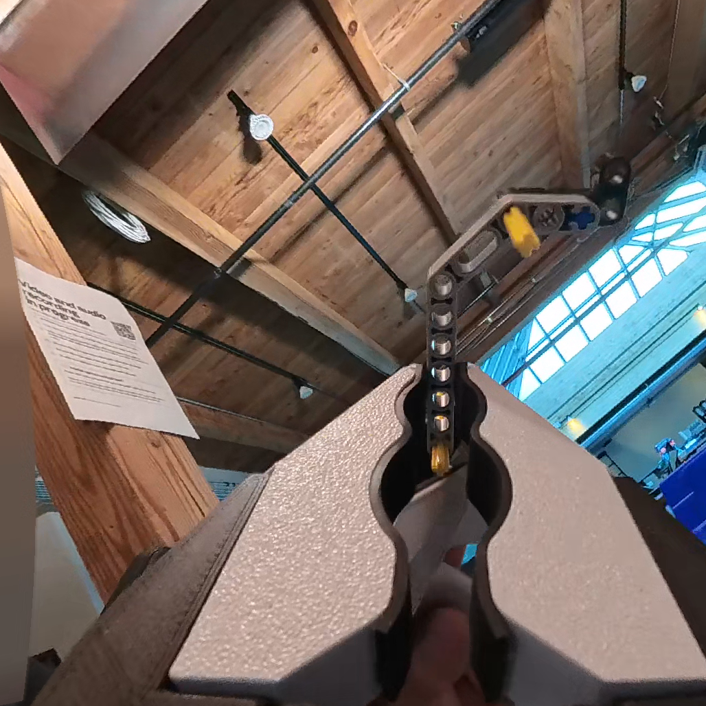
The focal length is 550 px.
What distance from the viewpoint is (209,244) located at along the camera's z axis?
318.3 cm

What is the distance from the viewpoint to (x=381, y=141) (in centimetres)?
369.2

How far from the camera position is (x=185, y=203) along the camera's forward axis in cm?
319.9

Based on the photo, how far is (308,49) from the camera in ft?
9.976

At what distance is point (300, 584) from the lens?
0.241ft

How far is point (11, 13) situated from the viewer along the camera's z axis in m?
1.862

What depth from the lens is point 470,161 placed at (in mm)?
4297

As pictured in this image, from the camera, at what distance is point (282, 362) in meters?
4.761

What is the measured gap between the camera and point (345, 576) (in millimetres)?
74
